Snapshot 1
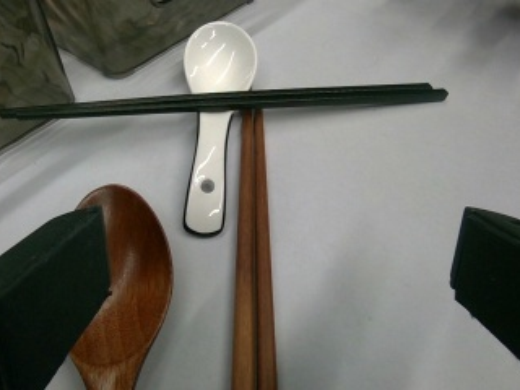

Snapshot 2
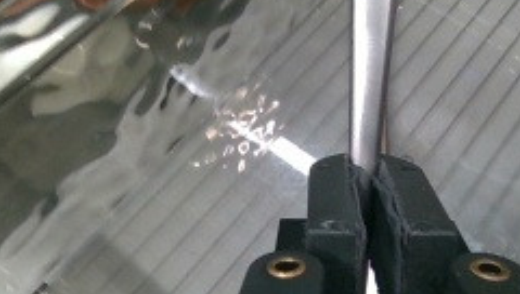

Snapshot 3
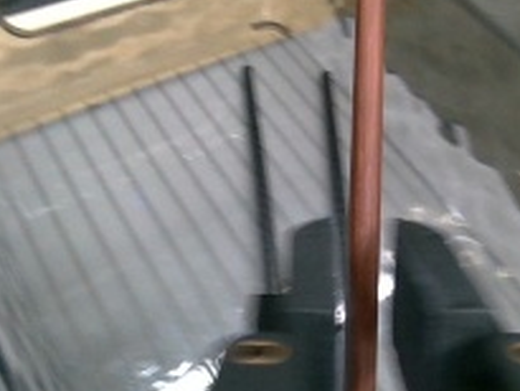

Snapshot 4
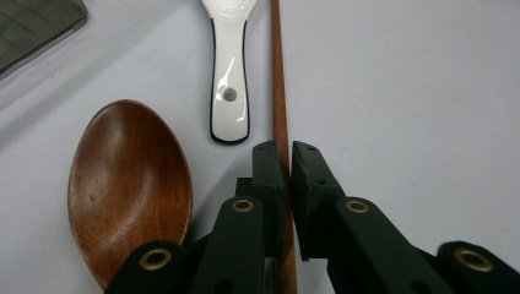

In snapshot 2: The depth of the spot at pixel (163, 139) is 7 in.
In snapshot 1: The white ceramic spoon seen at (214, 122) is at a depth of 7 in.
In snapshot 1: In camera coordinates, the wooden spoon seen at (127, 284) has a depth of 5 in.
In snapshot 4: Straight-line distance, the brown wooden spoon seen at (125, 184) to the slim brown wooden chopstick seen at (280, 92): 3 in.
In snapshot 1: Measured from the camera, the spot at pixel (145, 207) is 5 in away.
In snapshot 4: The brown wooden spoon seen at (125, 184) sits 4 in from the camera.
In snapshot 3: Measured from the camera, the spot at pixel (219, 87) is 10 in away.
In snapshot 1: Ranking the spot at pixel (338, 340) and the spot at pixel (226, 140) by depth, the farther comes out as the spot at pixel (226, 140).
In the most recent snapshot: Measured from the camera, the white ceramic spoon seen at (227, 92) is 5 in away.
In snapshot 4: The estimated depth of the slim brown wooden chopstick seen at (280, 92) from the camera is 5 in.
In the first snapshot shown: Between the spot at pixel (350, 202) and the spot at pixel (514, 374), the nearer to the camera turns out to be the spot at pixel (514, 374).
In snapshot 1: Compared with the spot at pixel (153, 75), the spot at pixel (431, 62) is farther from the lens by 2 in.
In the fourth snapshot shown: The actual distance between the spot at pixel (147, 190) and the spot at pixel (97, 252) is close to 1 in.
